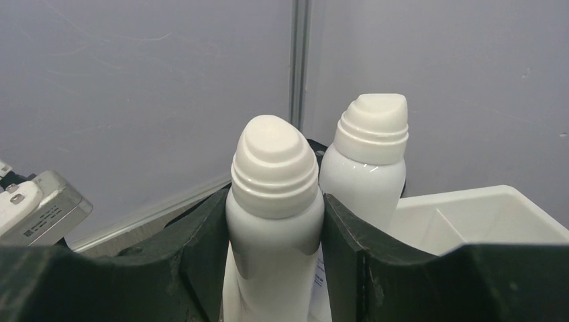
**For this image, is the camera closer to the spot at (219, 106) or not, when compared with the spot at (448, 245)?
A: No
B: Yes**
A

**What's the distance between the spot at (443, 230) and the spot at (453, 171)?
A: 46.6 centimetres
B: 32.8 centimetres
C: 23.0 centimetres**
B

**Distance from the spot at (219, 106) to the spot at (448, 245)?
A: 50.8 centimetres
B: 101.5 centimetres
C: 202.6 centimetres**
A

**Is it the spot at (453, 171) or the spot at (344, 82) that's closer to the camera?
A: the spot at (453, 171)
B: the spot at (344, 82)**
A

